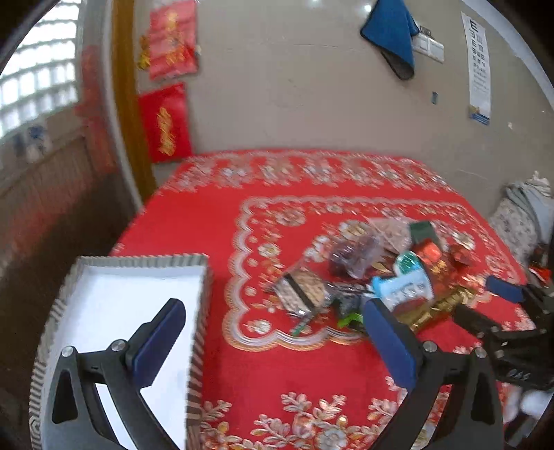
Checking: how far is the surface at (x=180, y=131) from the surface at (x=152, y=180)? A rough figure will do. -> approximately 9 in
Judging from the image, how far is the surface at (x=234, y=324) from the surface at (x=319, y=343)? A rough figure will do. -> approximately 3 in
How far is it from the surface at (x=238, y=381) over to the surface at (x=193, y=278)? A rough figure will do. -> approximately 5 in
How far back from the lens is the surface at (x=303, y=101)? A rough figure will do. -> approximately 21 in
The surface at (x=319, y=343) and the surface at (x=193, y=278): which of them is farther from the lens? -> the surface at (x=193, y=278)
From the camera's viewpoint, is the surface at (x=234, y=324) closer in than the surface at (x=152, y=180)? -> yes
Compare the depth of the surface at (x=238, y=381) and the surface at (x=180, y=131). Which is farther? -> the surface at (x=180, y=131)
